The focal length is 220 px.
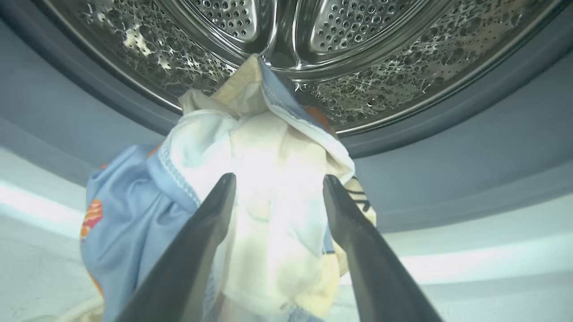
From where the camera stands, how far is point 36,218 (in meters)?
0.176

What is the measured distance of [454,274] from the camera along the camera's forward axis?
157 mm

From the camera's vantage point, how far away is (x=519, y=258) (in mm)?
129

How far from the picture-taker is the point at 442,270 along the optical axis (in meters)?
0.160
